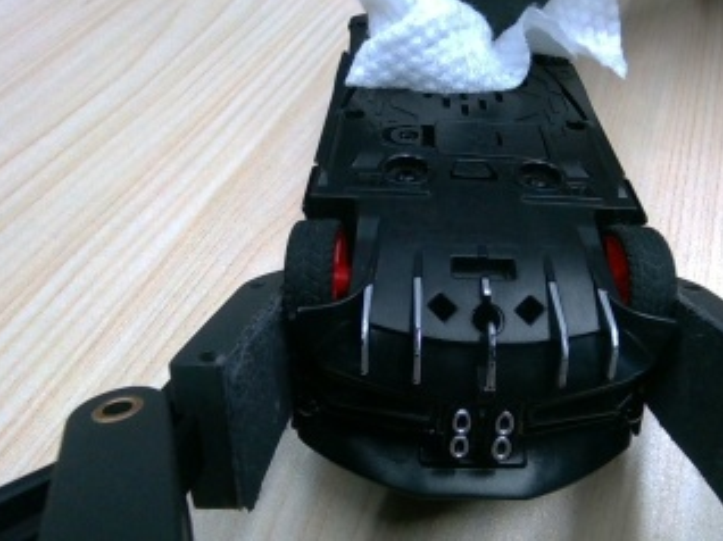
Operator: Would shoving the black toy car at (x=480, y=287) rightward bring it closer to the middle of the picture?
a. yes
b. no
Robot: b. no
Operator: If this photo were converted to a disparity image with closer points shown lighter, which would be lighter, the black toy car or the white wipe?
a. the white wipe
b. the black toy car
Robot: b. the black toy car
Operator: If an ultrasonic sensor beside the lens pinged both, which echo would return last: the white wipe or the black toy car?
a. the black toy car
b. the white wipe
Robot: b. the white wipe
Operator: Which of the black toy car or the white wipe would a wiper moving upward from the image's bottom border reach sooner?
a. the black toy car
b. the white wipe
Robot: a. the black toy car
